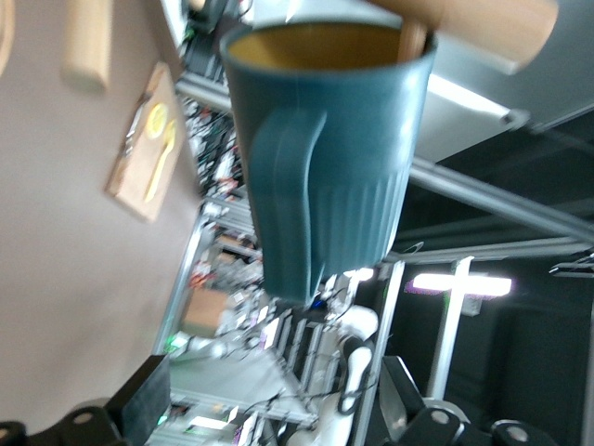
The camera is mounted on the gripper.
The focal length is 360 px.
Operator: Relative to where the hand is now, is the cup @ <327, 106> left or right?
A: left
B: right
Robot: B
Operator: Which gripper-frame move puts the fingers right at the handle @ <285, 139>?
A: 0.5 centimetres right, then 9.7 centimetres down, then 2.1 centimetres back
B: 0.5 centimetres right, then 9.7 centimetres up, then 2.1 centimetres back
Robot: B
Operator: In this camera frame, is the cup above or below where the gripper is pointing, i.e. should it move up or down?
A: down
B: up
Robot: B
